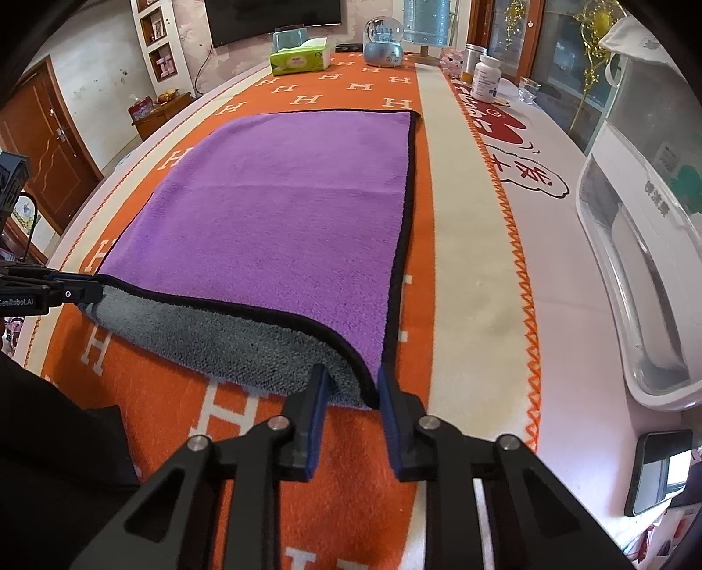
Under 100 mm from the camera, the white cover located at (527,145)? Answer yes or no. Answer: no
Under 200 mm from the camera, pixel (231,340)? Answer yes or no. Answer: yes
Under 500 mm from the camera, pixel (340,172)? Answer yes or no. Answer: yes
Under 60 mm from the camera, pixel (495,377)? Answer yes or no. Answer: no
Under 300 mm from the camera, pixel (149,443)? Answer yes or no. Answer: yes
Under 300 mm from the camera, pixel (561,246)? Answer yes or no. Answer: yes
